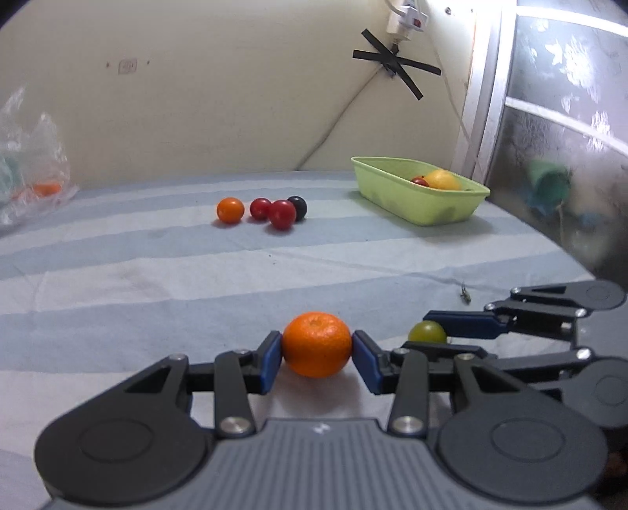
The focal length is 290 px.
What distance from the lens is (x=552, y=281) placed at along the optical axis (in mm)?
279

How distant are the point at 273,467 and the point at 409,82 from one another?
67.3 centimetres

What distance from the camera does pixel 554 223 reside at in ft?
1.628

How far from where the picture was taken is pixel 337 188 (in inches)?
17.31

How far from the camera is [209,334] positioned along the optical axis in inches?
6.74

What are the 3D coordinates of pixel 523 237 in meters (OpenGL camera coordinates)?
(0.320, 0.051, -0.379)

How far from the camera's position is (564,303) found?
132mm

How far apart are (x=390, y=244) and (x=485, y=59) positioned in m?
0.618

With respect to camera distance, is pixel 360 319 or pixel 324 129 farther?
pixel 324 129

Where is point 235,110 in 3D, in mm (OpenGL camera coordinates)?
(-147, 277, -440)

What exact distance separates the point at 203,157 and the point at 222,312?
1.261 feet

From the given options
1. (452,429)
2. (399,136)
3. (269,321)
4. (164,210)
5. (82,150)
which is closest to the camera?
(452,429)

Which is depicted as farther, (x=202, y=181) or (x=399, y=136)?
(x=399, y=136)

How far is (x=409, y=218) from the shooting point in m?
0.349

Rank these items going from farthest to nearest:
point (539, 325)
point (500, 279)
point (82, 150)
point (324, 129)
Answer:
point (324, 129)
point (82, 150)
point (500, 279)
point (539, 325)

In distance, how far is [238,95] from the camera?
16.71 inches

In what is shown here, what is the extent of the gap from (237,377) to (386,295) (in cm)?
16.2

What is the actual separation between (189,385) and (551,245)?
20.72 inches

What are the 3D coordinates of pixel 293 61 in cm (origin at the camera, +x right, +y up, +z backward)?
(-4.8, 37.0, -42.2)

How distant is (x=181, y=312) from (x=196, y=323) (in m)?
0.016

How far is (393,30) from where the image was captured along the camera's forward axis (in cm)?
41.2

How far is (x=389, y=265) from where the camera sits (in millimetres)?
261

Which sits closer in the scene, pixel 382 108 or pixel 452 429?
pixel 452 429
